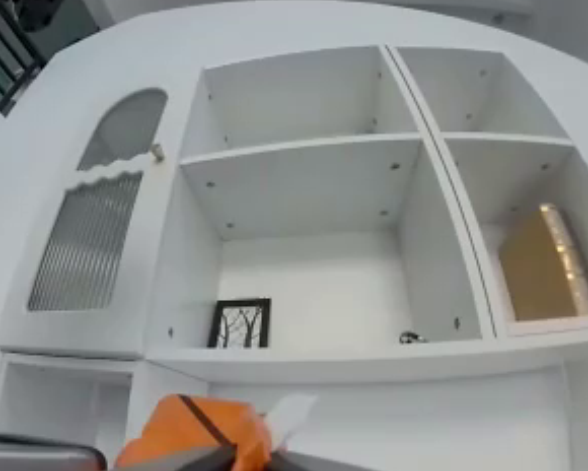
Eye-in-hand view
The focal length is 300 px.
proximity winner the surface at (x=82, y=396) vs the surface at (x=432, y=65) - the surface at (x=82, y=396)
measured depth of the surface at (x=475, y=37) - 1.128 meters
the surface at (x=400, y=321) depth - 0.533 meters
